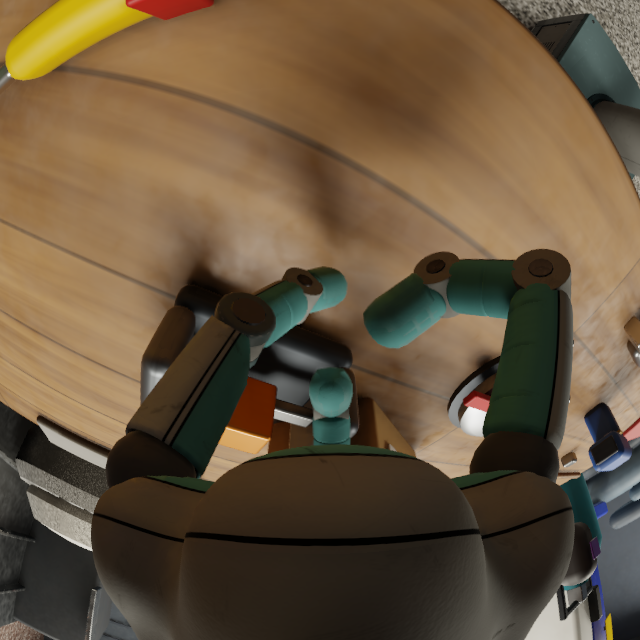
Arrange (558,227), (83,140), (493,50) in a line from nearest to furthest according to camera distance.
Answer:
(493,50) < (83,140) < (558,227)

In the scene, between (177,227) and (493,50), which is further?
(177,227)

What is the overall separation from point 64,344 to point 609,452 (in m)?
0.696

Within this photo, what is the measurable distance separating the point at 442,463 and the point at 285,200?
44.9 centimetres

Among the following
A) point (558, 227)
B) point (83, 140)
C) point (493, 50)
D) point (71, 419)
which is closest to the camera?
point (493, 50)

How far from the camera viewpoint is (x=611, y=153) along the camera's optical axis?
4.52 inches

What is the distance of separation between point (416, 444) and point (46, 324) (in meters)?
0.475

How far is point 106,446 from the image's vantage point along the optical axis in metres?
0.432

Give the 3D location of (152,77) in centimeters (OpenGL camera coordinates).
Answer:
(-9.2, 13.4, -10.7)

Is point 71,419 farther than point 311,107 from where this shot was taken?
Yes

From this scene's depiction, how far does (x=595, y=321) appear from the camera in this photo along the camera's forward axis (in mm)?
217

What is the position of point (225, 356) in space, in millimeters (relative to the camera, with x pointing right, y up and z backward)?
(-27, -11, -83)

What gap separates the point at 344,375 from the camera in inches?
5.54

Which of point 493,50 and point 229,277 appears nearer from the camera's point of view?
point 493,50

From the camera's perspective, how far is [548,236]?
0.166 meters

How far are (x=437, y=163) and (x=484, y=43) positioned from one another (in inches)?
3.21

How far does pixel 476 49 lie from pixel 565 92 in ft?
0.221

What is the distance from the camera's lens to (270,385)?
203 mm

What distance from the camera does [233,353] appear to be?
0.086m

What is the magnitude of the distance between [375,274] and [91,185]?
0.674ft

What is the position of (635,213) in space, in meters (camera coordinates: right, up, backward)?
(0.269, 0.091, -0.139)

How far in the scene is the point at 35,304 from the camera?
210mm

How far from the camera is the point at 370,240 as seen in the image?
17.8cm
